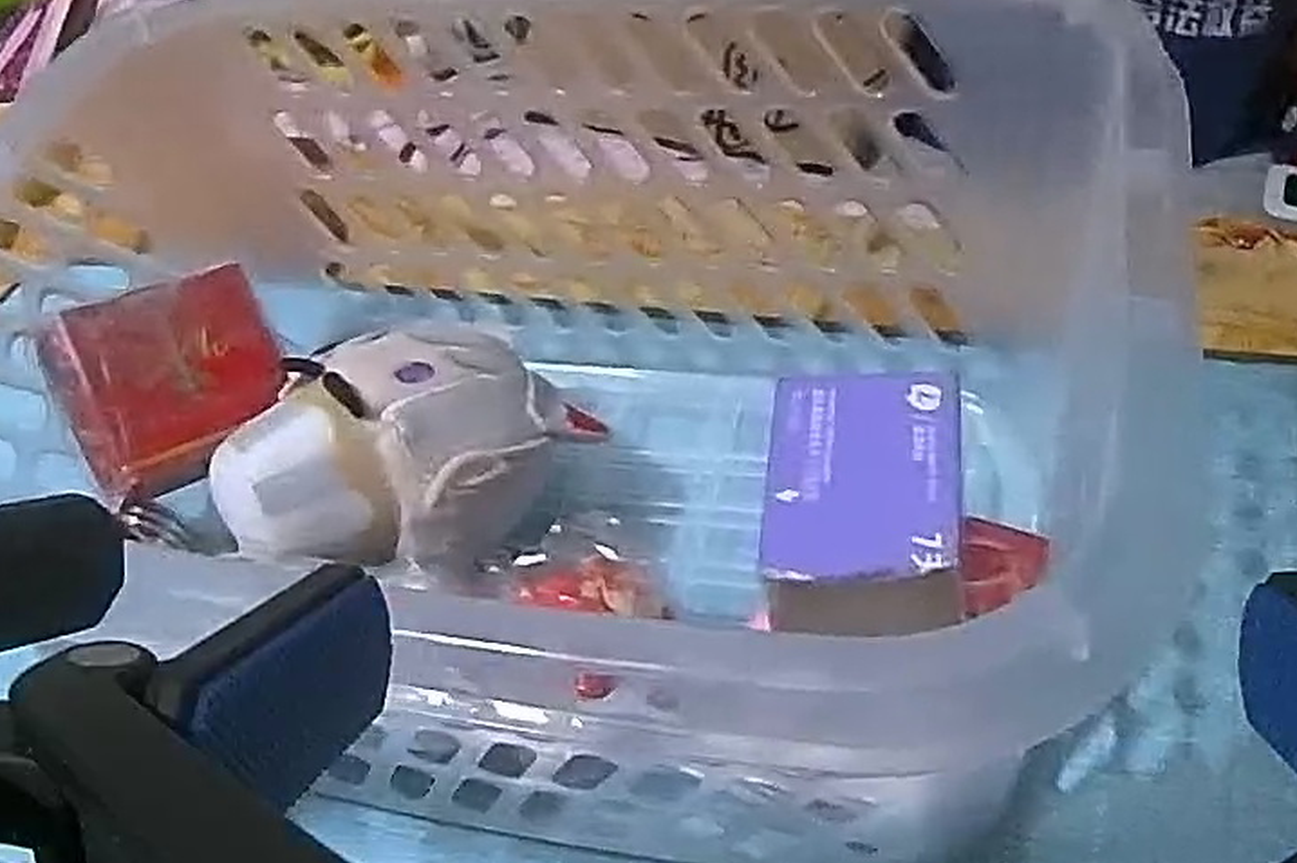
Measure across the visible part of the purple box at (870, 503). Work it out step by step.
Actual size ≈ 3.8 cm
Opposite edges: (764, 505), (961, 502)
Apparent size = √((961 - 764)² + (505 - 502)²) = 197 px
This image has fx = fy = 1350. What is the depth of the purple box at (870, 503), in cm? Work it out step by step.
Distance from the camera = focal length · actual size / apparent size = 1350 · 3.8 / 197 = 26.0 cm
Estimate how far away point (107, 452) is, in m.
0.298
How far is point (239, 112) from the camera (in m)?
0.358
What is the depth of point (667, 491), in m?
0.353
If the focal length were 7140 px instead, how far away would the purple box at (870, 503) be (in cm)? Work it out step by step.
Distance from the camera = focal length · actual size / apparent size = 7140 · 3.8 / 197 = 137.7 cm
